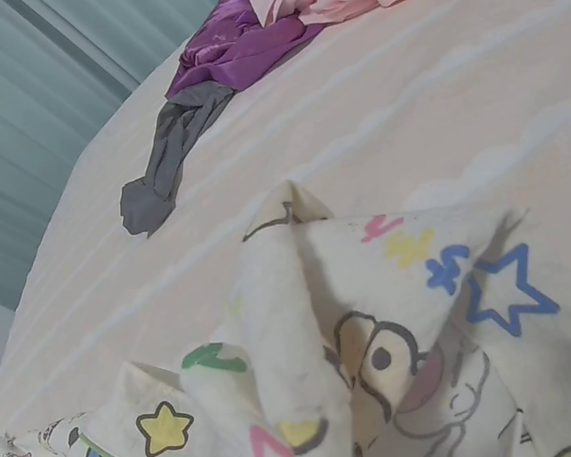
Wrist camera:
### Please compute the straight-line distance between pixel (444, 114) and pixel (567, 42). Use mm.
about 77 millimeters

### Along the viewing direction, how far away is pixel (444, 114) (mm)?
about 159 millimeters

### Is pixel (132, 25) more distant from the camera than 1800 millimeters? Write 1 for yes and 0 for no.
0

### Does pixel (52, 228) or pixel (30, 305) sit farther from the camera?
pixel (52, 228)

